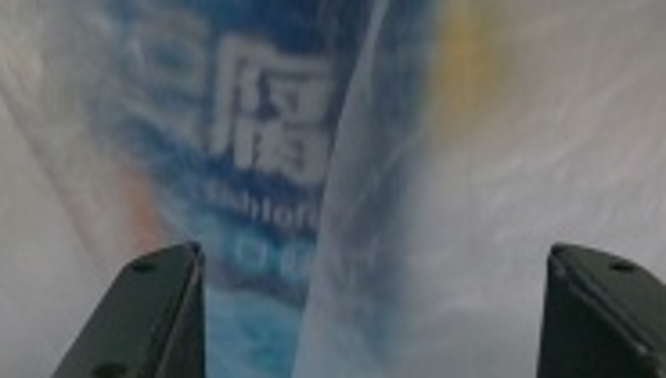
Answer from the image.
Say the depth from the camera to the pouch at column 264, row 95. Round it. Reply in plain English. It's about 0.20m away.
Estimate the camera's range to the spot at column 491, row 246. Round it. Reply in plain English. About 0.19m.
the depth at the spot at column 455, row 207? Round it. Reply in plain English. About 0.19m.
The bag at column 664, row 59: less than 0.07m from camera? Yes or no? No
